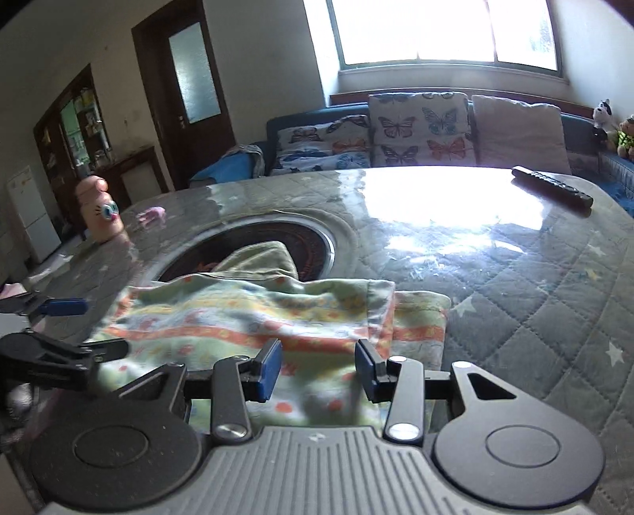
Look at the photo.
Tell which is farther away: the black remote at (551, 188) or point (105, 186). Point (105, 186).
Say which is more distant from the camera: point (543, 221) or point (197, 144). Point (197, 144).
the depth at point (514, 489) (m)? 0.032 m.
Point (345, 311) or point (142, 83), which one's closer? Point (345, 311).
